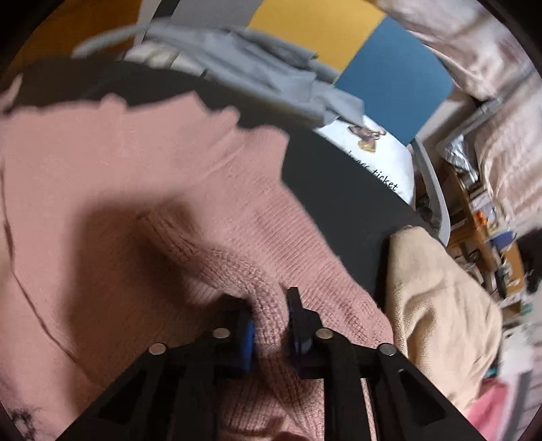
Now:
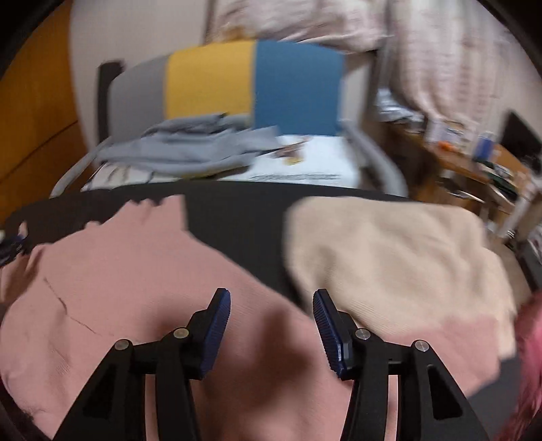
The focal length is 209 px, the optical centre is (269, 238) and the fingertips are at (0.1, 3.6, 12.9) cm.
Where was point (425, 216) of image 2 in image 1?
[479, 302]
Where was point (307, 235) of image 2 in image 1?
[414, 278]
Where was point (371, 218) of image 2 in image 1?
[453, 282]
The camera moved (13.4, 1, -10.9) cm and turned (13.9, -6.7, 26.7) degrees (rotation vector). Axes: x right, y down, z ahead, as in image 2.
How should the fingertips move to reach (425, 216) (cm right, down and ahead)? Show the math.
In image 1: (479, 302)
Lens distortion: too large to triangulate
Estimated depth ≈ 24.2 cm
Right of the camera ≈ 22.8 cm
Down from the camera ≈ -3.2 cm
Offset = (right, down, depth) − fingertips = (22.8, -3.2, 24.2) − (0.1, 3.6, 12.9) = (22.7, -6.8, 11.3) cm
Between the fingers? no
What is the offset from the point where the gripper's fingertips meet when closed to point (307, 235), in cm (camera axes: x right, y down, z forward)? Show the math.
In image 1: (414, 278)
Lens distortion: too large to triangulate
Estimated depth ≈ 26.4 cm
Right of the camera = (x − centre x) × depth / focal length = (307 − 269) × 26.4 / 209 = 4.8 cm
Down from the camera = (y − centre y) × depth / focal length = (235 − 238) × 26.4 / 209 = -0.4 cm
Offset = (right, down, depth) − fingertips = (4.8, -0.4, 26.4) − (0.1, 3.6, 12.9) = (4.7, -4.0, 13.5) cm
Between the fingers? no
